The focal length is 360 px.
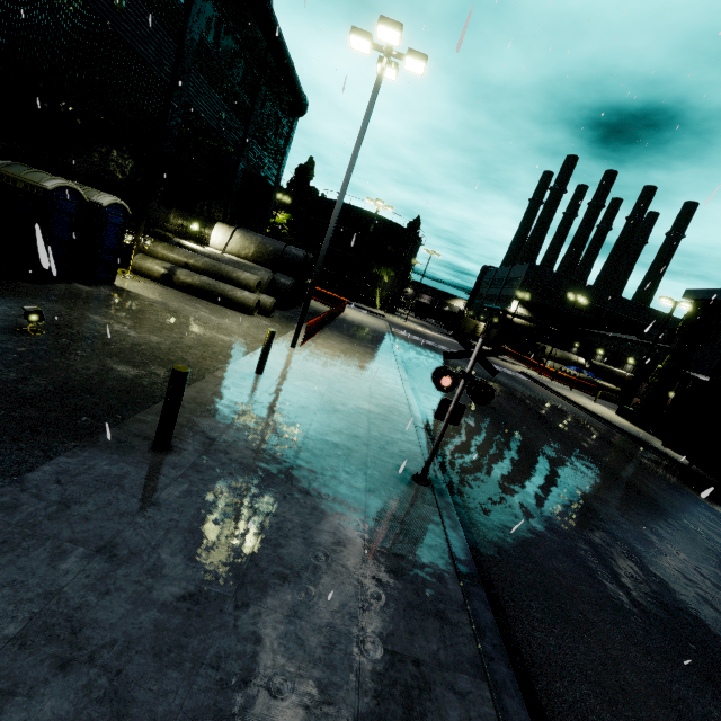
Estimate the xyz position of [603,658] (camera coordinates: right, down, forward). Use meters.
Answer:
(3.03, 3.72, 4.50)

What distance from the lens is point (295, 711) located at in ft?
8.62

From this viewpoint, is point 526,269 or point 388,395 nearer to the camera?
point 388,395

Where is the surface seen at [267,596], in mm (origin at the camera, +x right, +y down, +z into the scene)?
(-880, 2235, 3414)

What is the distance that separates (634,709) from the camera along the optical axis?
3.96 metres

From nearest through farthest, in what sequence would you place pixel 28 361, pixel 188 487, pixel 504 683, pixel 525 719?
pixel 525 719
pixel 504 683
pixel 188 487
pixel 28 361

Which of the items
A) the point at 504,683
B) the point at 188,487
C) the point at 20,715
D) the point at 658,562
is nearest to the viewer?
the point at 20,715

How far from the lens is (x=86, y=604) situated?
9.23 ft

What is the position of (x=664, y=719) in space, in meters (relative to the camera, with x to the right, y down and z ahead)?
(3.35, 3.95, 3.97)

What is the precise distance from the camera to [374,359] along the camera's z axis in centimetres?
1617

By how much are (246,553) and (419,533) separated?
251 centimetres

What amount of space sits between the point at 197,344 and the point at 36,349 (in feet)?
12.4

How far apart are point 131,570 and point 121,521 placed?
2.09ft

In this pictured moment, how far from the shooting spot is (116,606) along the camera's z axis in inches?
113

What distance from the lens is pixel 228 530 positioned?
4.01 m

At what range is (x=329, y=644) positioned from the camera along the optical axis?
3.18 metres

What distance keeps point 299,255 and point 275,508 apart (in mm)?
19202

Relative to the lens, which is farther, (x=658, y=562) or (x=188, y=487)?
(x=658, y=562)

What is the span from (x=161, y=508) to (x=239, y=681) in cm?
197

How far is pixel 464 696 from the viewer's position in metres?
3.16

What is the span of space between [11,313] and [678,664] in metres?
13.2

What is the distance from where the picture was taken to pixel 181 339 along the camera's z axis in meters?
10.1

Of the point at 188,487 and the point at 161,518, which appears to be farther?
the point at 188,487
